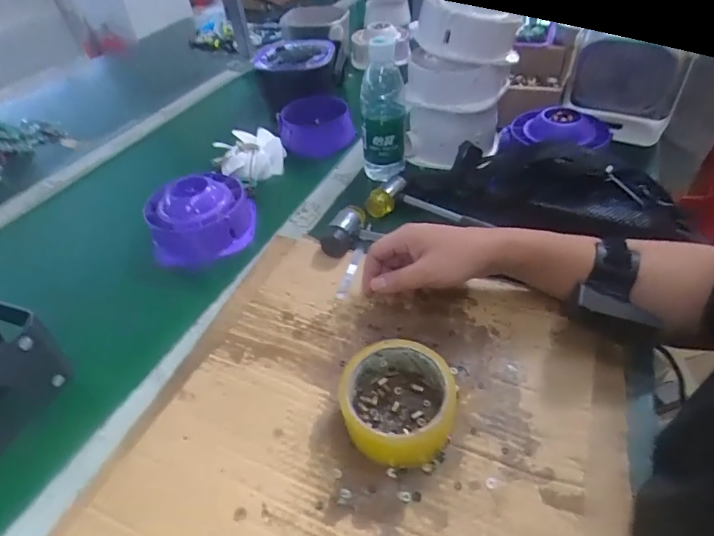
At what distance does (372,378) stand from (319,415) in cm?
5.8

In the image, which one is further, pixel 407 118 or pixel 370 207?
pixel 407 118

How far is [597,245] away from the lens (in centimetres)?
39.8

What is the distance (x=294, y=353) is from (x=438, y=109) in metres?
0.41

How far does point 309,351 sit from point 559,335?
0.773 feet

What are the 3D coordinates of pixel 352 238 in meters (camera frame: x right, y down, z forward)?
(-0.005, -0.036, 0.528)

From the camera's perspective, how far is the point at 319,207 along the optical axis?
62.1 centimetres

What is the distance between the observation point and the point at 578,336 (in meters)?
0.41

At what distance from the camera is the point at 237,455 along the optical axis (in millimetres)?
360

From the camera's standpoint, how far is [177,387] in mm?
415

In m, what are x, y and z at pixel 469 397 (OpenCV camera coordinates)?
(0.097, 0.111, 0.378)

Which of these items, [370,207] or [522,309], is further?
[370,207]

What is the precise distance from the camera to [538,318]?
0.43 m

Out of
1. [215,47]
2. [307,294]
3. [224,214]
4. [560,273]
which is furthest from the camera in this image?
[215,47]

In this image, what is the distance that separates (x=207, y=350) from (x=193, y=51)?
1.15m

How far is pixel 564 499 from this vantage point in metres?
0.31

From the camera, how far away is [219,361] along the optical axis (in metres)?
0.43

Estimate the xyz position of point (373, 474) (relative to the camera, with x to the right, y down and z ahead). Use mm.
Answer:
(13, 161, 343)

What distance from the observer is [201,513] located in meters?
0.33

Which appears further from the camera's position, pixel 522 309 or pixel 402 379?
pixel 522 309

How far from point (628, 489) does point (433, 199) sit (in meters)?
0.36

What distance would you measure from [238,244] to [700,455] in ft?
1.70

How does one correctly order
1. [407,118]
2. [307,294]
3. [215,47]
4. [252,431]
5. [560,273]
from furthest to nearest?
1. [215,47]
2. [407,118]
3. [307,294]
4. [560,273]
5. [252,431]
